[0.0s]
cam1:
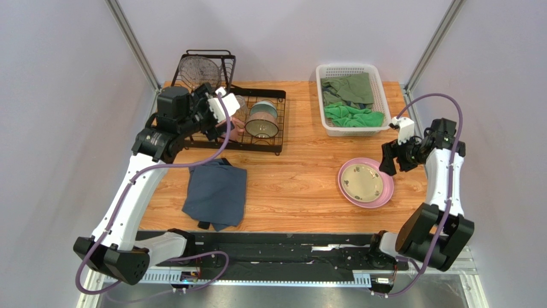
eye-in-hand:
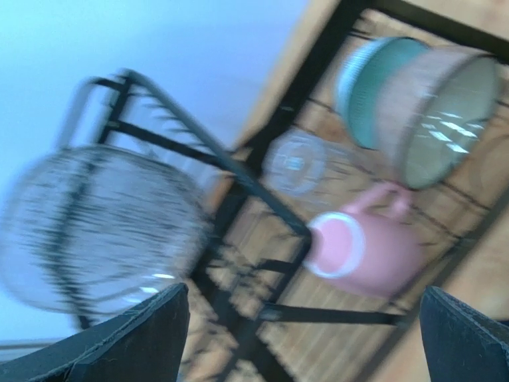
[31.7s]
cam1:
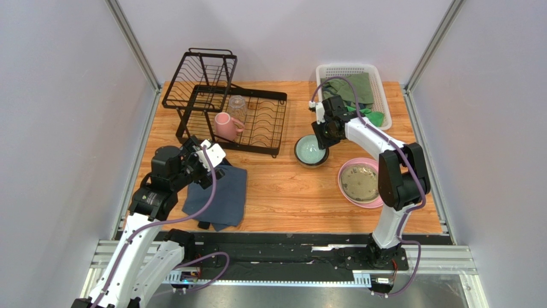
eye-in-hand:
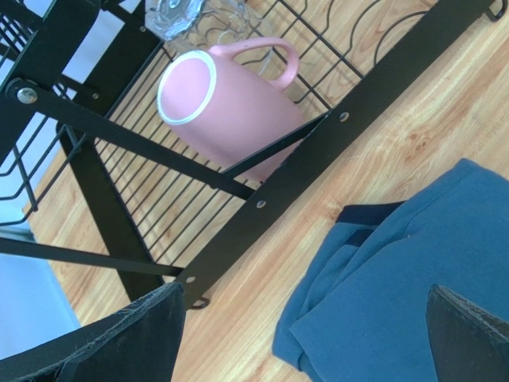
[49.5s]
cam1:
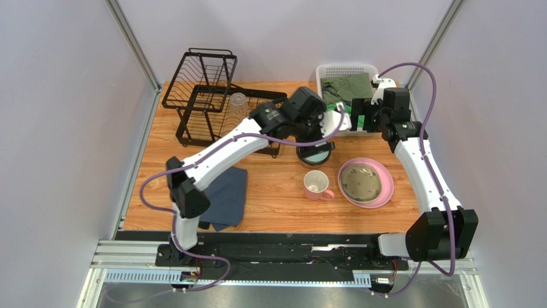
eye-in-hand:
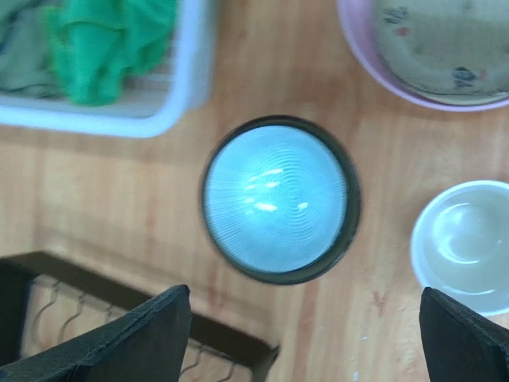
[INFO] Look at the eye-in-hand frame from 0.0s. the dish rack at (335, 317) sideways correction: 22 millimeters right
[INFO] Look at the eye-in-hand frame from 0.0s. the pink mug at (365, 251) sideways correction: 49 millimeters right
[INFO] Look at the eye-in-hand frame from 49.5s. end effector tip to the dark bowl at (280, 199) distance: 224 millimeters
